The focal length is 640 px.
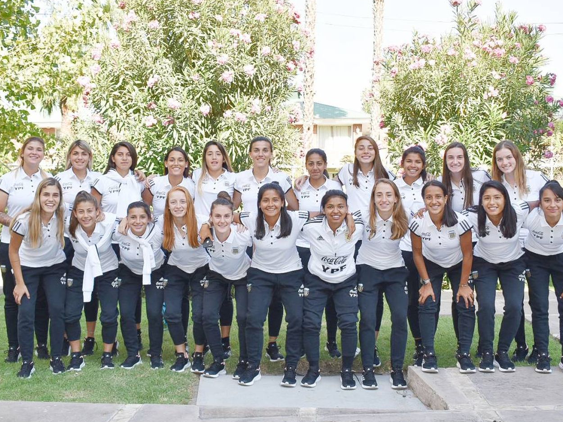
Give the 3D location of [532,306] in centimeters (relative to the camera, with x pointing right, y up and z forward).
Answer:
(202, -77, 520)

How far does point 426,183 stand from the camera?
5.16 m

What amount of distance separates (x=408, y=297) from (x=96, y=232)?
2602 millimetres

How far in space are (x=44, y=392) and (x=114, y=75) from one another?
15.8ft

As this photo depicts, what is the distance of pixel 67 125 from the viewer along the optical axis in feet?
71.9

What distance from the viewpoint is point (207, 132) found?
334 inches

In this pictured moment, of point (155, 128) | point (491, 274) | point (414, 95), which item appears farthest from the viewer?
point (414, 95)

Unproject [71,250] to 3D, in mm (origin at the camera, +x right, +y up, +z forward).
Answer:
(-1794, -335, 5510)

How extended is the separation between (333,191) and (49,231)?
2334mm

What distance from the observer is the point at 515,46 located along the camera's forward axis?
10.2 m

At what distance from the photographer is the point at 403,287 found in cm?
507

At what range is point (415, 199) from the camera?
5.55 meters

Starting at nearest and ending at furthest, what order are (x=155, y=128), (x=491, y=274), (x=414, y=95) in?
1. (x=491, y=274)
2. (x=155, y=128)
3. (x=414, y=95)

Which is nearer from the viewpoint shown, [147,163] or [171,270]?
[171,270]

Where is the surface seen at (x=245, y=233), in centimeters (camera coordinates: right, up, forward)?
(-29, -18, 518)

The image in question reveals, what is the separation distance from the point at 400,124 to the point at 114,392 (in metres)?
6.91

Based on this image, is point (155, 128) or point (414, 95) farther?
point (414, 95)

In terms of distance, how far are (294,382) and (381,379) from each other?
0.79 metres

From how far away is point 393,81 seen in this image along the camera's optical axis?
10296 millimetres

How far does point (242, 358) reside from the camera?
5.17 metres

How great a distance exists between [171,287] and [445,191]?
238 centimetres

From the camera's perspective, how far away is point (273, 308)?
5748 millimetres

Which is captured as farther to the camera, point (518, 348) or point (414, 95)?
point (414, 95)
